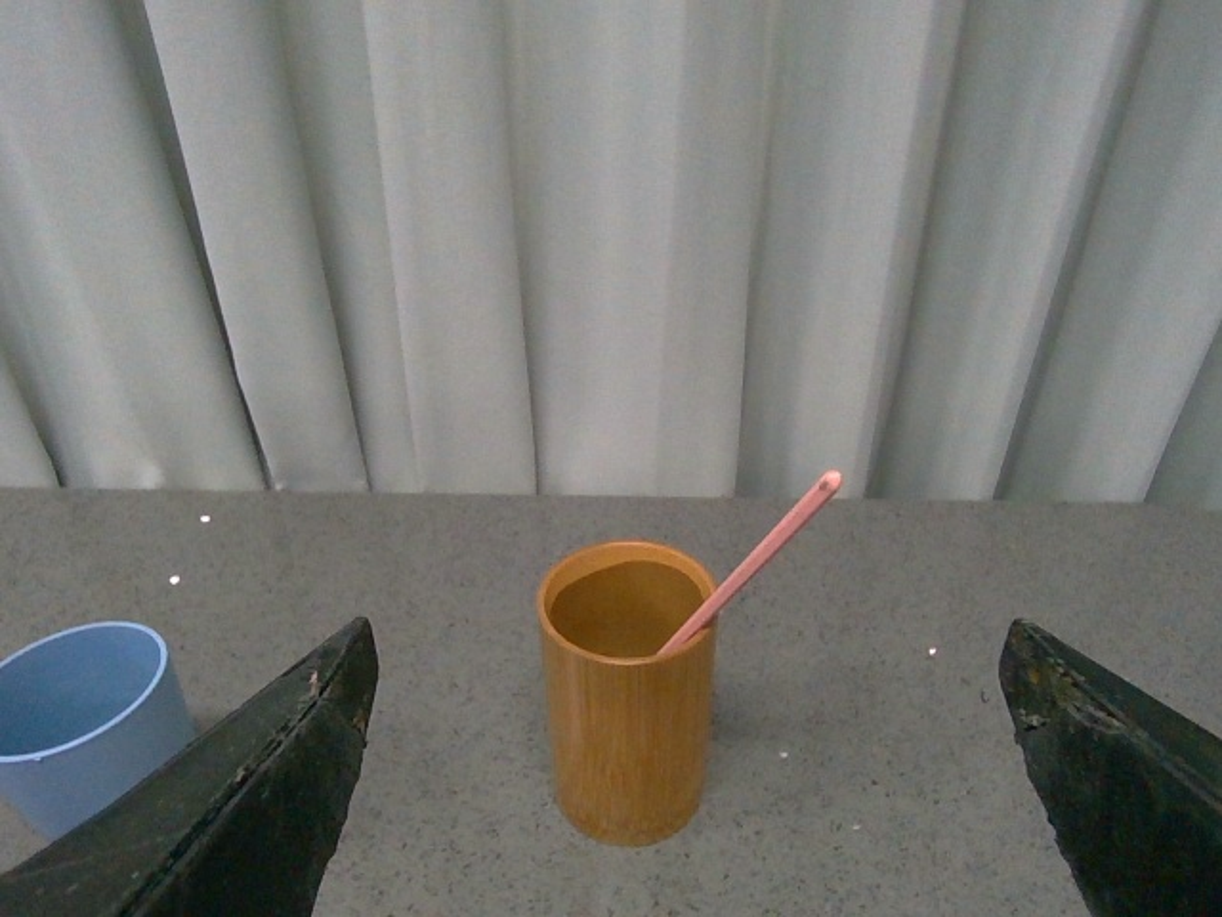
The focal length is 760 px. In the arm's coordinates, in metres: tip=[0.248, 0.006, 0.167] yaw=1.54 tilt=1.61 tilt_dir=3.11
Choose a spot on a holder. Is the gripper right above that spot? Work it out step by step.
Holder: at (627, 688)
Going straight down, the gripper lands: below the image
Error right in the image ~ -0.006 m
Error up in the image ~ 0.160 m
Image right, in the arm's axes = (cos(yaw), sin(yaw)) = (cos(1.54), sin(1.54)) = (0.031, 1.000)
Image up, in the arm's axes = (-sin(yaw), cos(yaw)) = (-1.000, 0.031)
Move = error right * image right + error up * image up = -0.006 * (0.031, 1.000) + 0.160 * (-1.000, 0.031) = (-0.160, -0.001) m
Goal = tip + move = (0.248, 0.006) + (-0.160, -0.001) = (0.088, 0.005) m
Length of the move = sqrt((-0.160)**2 + (-0.001)**2) = 0.160 m
Lined up (within 0.02 m)? 0.160 >= 0.02, so no
